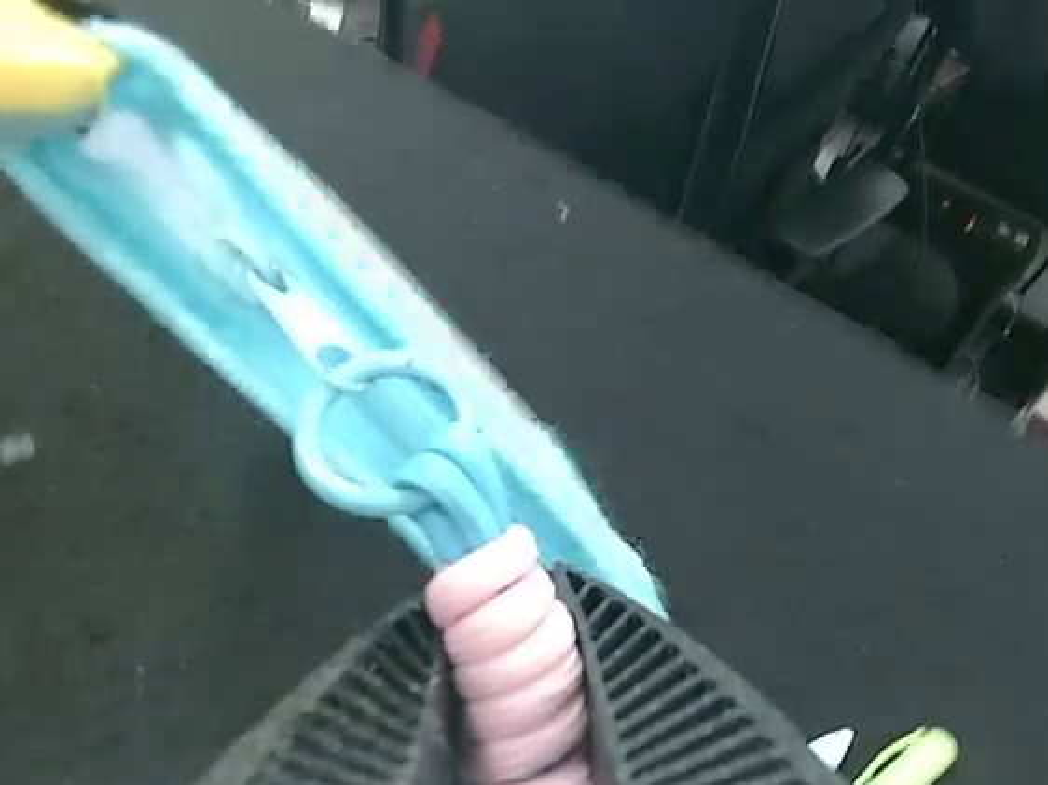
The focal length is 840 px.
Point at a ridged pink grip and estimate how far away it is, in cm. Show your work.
Position in the image: (508, 629)
Edge pixels: (462, 697), (580, 663)
Size in pixels = sqrt((580 - 462)**2 + (697 - 663)**2) = 123 px
Physical size ~ 1.6 cm
Depth = focal length * physical size / size in pixels = 840 * 1.6 / 123 = 10.9 cm
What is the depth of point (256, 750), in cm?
8.7
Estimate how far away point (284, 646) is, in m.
0.252
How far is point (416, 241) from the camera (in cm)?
39.6
